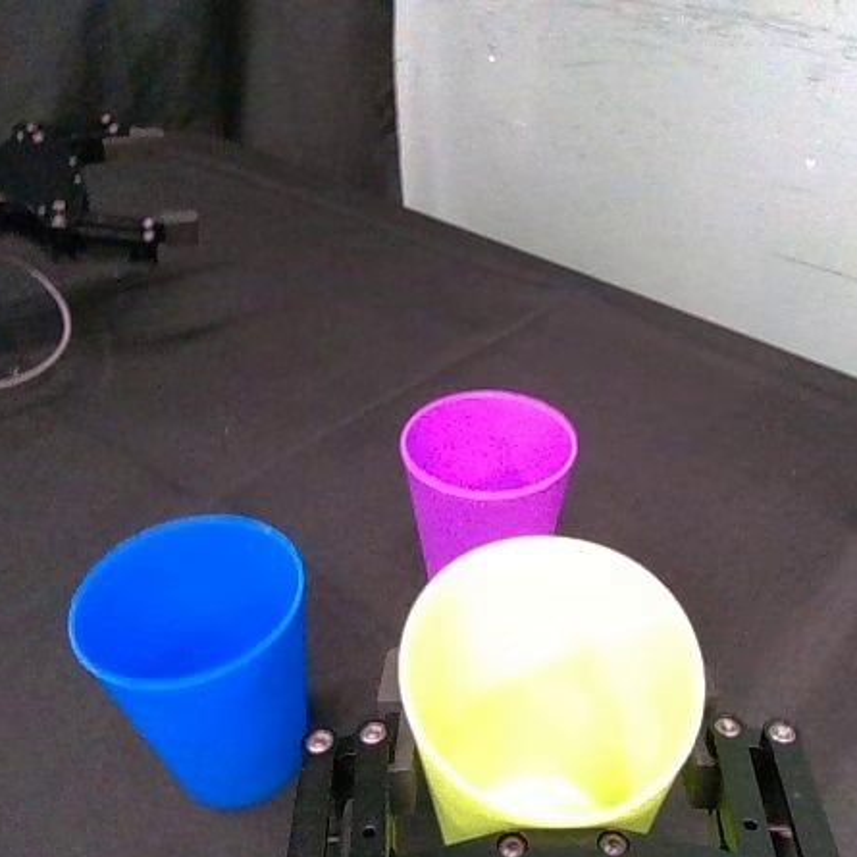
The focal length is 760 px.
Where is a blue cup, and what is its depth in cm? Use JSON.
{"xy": [185, 621], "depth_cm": 25.7}
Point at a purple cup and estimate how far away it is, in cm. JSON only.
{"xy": [490, 457], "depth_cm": 31.8}
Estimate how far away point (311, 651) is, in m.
0.301
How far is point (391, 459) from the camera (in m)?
0.399
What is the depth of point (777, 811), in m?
0.146
